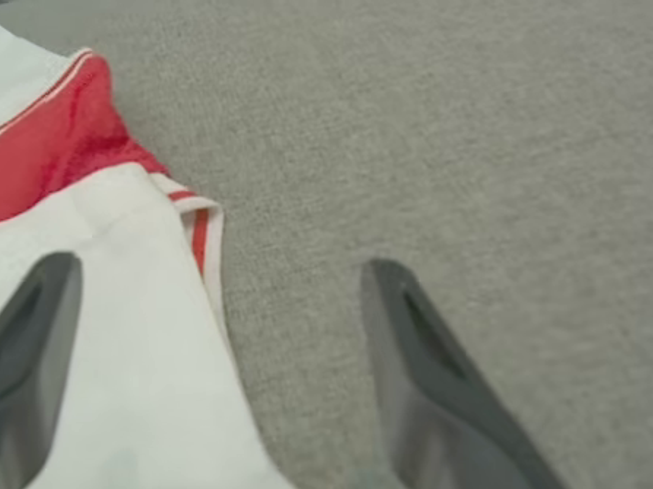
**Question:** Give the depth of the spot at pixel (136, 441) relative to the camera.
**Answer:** ~14.1 cm

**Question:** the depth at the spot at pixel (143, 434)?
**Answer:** ~14.2 cm

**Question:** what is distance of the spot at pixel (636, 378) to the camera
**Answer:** ~14.9 cm

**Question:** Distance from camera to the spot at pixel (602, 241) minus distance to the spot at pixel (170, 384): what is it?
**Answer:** ~2.6 cm

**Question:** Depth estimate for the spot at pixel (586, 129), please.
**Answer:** ~20.5 cm

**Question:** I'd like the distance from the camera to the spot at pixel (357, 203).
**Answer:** ~18.8 cm

